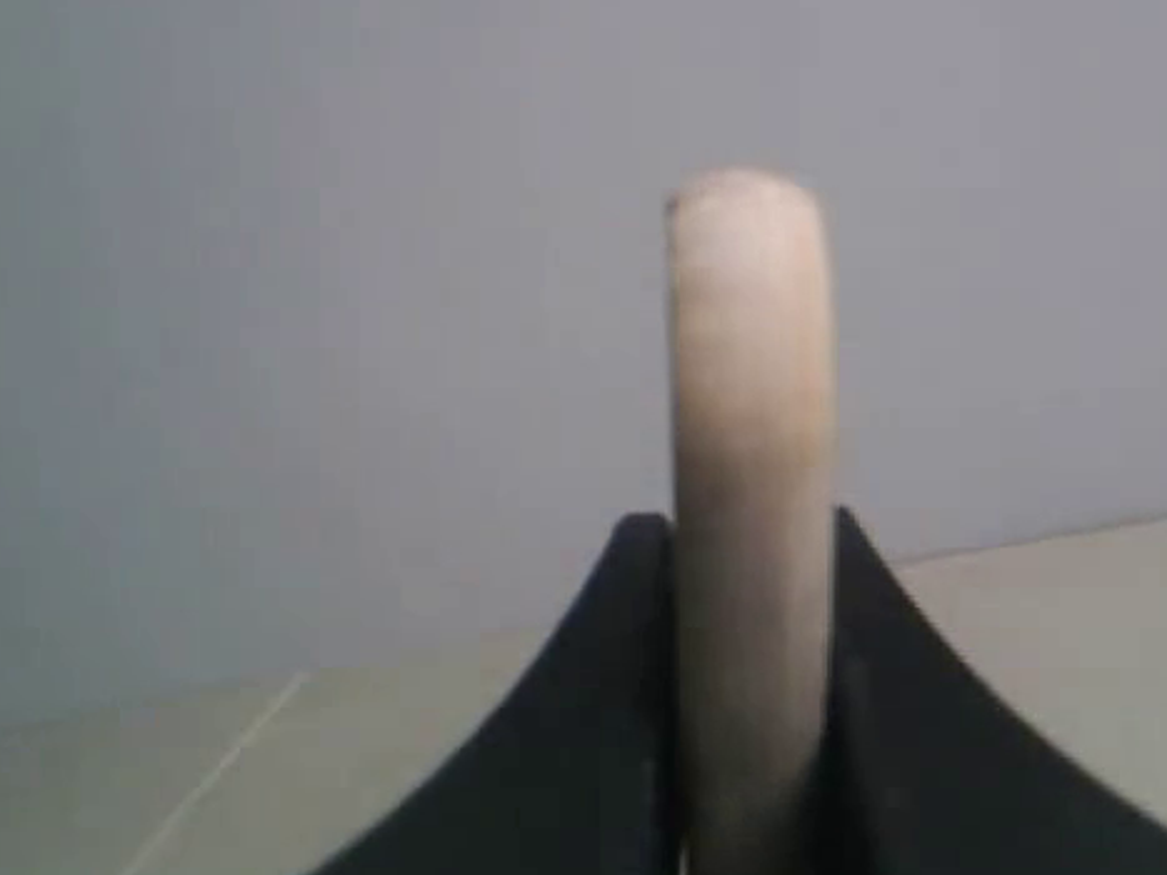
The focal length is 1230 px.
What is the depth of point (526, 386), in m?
0.684
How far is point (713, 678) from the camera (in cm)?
8.2
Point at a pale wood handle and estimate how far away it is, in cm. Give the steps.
Pixel: (750, 271)
Edges: (674, 540), (832, 536)
Span in pixels = √((832 − 674)² + (540 − 536)²) = 158 px
Actual span ≈ 1.0 cm
Depth = focal length × actual span ÷ span in pixels = 1230 × 1.0 ÷ 158 = 7.8 cm
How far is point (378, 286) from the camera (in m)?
0.689
